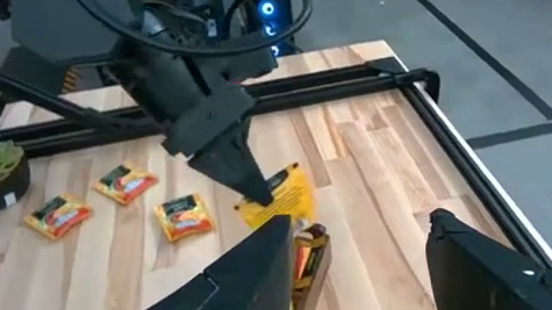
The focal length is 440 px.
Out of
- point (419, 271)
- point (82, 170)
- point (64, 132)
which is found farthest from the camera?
point (64, 132)

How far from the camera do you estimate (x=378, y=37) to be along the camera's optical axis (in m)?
2.825

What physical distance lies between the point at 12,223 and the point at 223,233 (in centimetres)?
30.2

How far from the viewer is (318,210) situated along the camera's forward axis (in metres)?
0.605

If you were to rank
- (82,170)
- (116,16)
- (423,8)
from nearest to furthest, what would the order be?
(116,16)
(82,170)
(423,8)

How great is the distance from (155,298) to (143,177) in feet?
0.712

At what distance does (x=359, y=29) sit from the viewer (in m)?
2.940

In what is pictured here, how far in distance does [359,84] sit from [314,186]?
0.256 metres

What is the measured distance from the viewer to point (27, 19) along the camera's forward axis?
258 mm

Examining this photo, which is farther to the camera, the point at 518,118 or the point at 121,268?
the point at 518,118

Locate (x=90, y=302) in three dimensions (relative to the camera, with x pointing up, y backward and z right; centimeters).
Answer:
(-17.3, -54.1, -21.5)

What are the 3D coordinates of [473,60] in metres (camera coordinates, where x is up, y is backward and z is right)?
(0.554, -2.489, 1.158)

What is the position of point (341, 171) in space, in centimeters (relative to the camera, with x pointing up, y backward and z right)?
(-2.5, -65.6, 10.0)

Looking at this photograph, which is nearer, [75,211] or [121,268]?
[121,268]

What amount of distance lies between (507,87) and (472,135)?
487 mm

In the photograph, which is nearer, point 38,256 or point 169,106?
point 169,106

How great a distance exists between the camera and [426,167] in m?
0.642

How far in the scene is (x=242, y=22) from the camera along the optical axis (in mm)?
2295

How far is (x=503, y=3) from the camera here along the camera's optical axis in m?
3.030

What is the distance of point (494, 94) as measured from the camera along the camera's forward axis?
222.0 centimetres

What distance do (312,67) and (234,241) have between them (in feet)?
1.433

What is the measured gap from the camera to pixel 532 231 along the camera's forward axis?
512 mm

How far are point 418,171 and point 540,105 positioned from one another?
1.872 m
